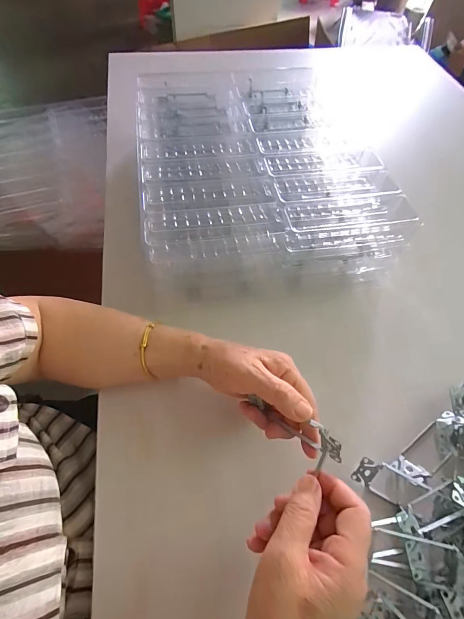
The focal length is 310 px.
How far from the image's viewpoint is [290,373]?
0.311 metres

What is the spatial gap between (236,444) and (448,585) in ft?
0.726

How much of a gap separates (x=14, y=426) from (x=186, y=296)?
0.255 metres

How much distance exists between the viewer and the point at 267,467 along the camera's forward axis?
13.26 inches

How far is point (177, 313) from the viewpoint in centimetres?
46.1

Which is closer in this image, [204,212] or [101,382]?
[101,382]

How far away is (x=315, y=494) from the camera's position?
257 millimetres

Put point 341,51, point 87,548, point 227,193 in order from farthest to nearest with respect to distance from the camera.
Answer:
1. point 341,51
2. point 227,193
3. point 87,548

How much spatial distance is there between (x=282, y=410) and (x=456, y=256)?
1019 millimetres

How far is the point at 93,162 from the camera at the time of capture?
0.755m

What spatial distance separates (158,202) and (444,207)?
3.161ft

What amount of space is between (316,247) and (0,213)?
680mm

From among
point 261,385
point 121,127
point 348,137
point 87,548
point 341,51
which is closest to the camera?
point 261,385

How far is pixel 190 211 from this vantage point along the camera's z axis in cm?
40.7

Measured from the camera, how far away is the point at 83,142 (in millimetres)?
815

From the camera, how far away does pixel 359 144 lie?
1.054 metres

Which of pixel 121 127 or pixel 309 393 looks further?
pixel 121 127

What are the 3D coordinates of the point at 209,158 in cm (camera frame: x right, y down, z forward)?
(-3.4, -23.0, 47.9)

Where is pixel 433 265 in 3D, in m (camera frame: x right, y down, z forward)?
(0.679, -0.149, 1.059)

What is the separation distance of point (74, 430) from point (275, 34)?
1842 mm

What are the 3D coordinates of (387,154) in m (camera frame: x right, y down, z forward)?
(0.511, -0.506, 1.030)

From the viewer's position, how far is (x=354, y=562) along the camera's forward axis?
0.218m
